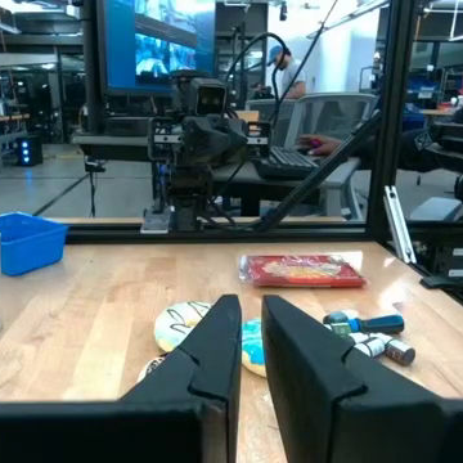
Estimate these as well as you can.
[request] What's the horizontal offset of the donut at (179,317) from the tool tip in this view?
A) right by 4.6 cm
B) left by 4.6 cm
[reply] B)
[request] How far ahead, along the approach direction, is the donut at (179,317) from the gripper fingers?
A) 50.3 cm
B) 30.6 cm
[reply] B)
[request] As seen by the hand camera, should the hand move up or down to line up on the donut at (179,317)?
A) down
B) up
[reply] A)
